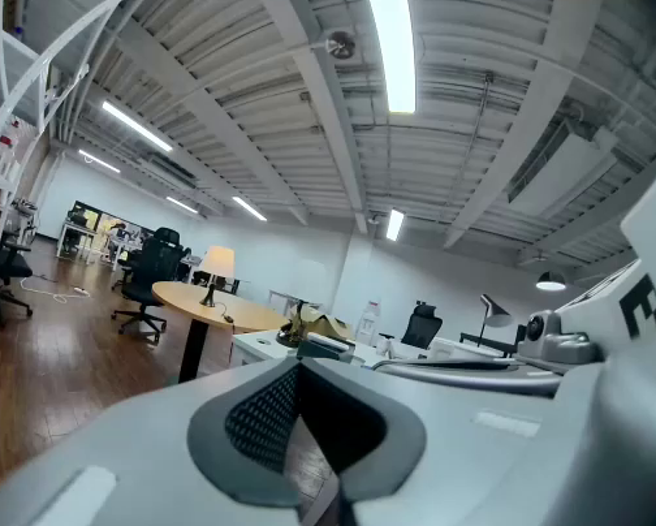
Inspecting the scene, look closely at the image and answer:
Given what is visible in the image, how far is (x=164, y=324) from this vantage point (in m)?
1.857

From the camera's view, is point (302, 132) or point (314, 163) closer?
point (302, 132)

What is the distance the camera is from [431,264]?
434.3 centimetres

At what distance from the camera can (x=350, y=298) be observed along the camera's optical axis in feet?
15.014

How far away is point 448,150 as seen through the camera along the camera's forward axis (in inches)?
81.47

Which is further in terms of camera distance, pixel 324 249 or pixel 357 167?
pixel 324 249

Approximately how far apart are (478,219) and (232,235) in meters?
6.426

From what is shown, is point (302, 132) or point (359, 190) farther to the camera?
point (359, 190)

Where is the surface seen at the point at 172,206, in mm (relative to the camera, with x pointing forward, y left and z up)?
(4755, 4730, 1770)

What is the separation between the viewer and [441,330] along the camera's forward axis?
13.205 ft

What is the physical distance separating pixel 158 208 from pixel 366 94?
20.122ft

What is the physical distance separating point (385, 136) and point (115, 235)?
20.549 feet

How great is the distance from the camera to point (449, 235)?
3926mm

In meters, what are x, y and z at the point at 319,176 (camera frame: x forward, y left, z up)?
(3.455, 0.129, 1.606)

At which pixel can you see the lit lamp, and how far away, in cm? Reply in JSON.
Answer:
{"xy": [218, 263], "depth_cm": 99.1}

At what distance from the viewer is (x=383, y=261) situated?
4.653 meters

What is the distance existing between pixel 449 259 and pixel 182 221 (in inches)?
321.36

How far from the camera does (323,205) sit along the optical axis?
4.643m
